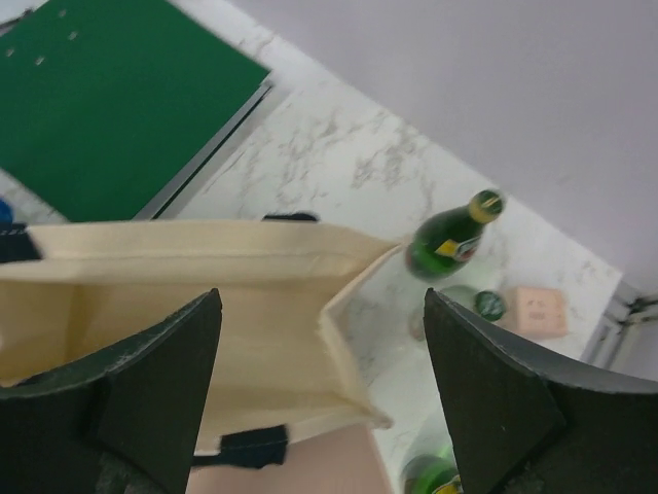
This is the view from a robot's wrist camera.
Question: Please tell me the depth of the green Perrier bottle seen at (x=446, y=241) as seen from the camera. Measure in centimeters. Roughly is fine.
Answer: Roughly 41 centimeters

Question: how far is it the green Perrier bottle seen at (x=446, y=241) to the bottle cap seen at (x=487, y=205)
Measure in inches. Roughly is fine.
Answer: Roughly 3 inches

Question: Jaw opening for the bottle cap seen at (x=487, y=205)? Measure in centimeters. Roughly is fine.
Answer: Roughly 3 centimeters

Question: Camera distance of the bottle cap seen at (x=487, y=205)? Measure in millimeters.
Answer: Roughly 350 millimeters

